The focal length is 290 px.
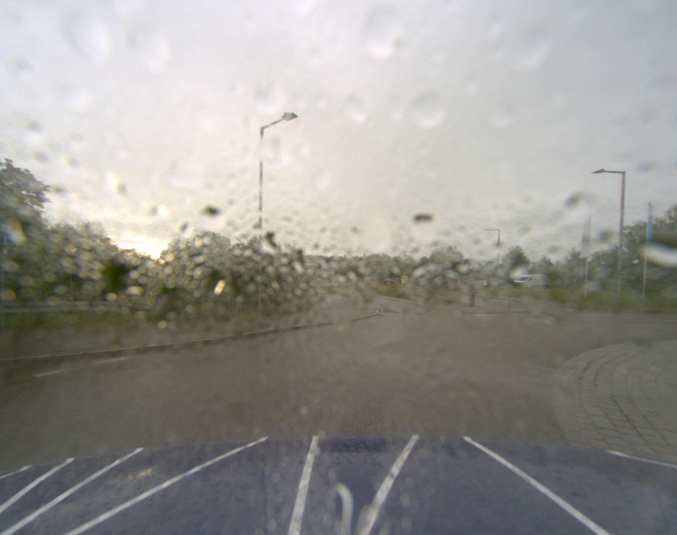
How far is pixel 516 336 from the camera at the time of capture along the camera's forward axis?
954 centimetres

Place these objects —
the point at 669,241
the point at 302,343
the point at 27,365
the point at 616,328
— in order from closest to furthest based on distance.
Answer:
the point at 27,365, the point at 302,343, the point at 616,328, the point at 669,241

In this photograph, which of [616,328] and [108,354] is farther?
[616,328]

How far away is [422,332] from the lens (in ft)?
35.0

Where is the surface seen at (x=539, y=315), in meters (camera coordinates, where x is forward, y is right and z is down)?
(16.30, 10.51, 2.58)

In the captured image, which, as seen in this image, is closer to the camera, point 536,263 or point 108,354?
point 108,354

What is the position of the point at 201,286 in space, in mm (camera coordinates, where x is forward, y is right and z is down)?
(19646, -9609, 1313)

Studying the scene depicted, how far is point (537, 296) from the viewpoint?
29814 millimetres

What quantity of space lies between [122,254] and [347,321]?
47.3 feet

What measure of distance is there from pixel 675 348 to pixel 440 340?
5400 mm

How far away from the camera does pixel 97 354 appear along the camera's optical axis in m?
6.26

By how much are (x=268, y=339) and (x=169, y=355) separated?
2.93 meters

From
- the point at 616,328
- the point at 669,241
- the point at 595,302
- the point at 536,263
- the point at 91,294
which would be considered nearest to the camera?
the point at 616,328

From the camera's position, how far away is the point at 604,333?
1014 centimetres

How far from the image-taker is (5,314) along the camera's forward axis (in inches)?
300

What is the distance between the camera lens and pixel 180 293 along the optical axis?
1678 centimetres

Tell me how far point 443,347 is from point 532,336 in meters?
3.62

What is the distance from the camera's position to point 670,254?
38.2 m

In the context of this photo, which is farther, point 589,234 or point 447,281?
point 447,281

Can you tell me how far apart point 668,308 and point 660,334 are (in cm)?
999

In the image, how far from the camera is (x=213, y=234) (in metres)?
24.3

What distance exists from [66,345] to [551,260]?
6619 cm

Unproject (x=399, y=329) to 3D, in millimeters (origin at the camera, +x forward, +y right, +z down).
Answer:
(11122, 2248, 2364)
